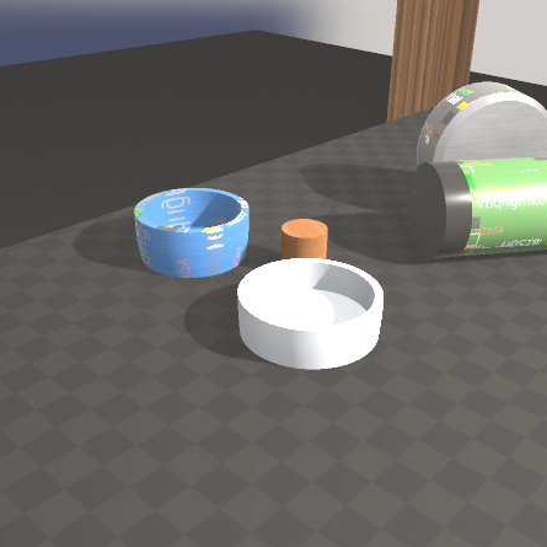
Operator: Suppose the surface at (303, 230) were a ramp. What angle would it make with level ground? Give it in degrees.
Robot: 0 degrees
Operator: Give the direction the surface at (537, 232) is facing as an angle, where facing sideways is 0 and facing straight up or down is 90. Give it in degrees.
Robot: 13 degrees
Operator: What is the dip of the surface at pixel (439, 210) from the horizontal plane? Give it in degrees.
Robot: 90 degrees
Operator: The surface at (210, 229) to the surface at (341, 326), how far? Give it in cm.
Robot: 10.3 cm
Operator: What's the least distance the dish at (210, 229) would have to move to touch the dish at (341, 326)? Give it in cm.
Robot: 3.5 cm
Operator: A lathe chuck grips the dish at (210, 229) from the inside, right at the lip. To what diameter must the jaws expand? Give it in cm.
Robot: 5.5 cm
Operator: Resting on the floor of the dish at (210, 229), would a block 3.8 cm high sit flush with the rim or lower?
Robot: No
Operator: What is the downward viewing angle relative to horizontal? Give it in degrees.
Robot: 28 degrees
